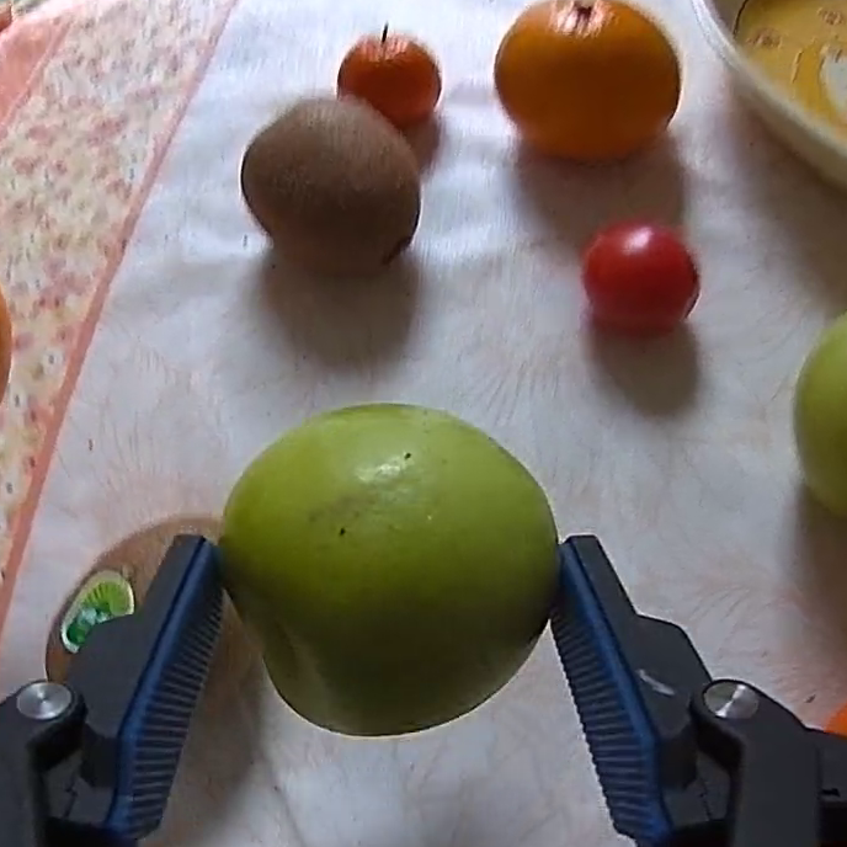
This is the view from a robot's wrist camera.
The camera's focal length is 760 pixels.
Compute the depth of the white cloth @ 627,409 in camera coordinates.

About 19.5 cm.

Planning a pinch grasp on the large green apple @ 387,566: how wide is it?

About 4.8 cm.

